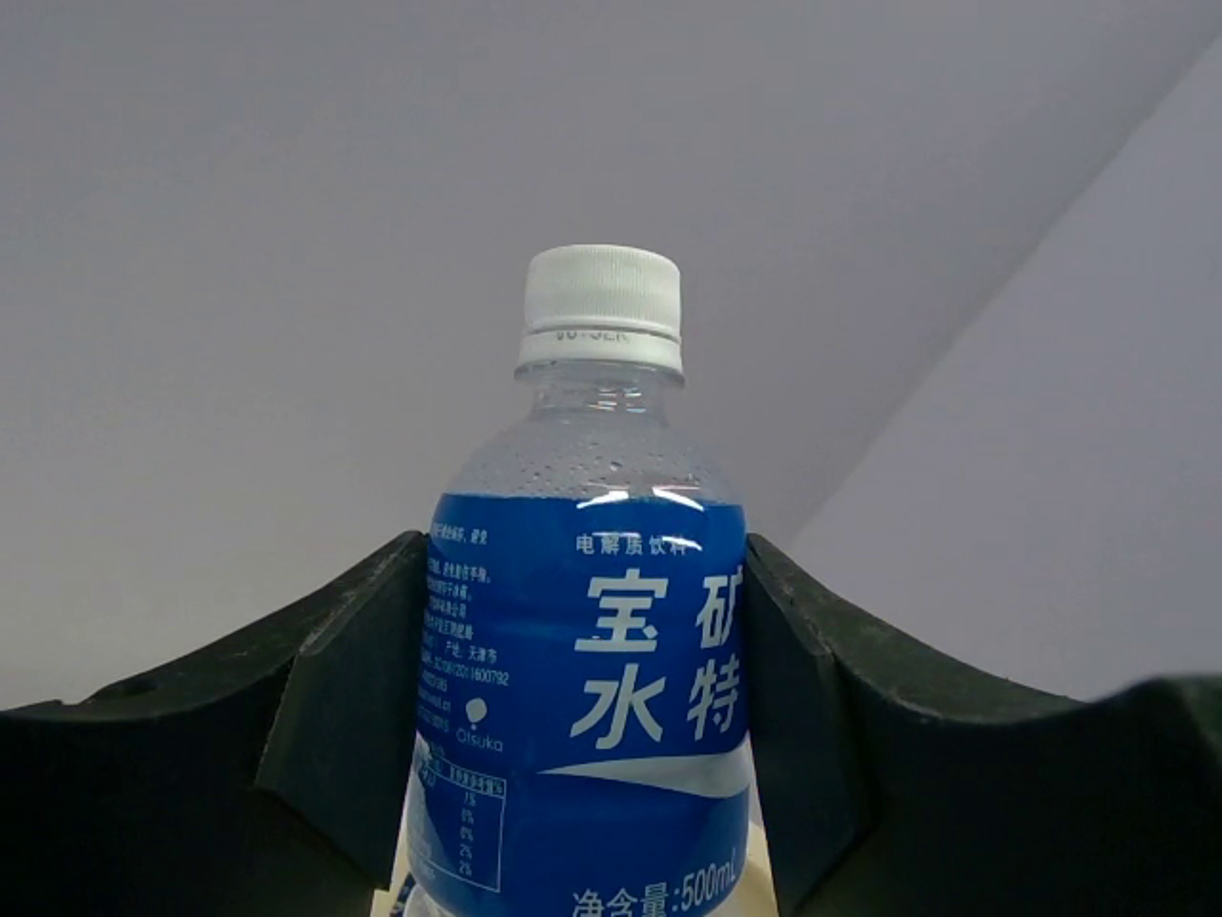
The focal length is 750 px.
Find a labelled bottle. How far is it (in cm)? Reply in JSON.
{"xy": [583, 768], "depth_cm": 11.0}
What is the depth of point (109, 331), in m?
0.352
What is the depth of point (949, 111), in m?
0.451
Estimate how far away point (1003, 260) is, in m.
0.538
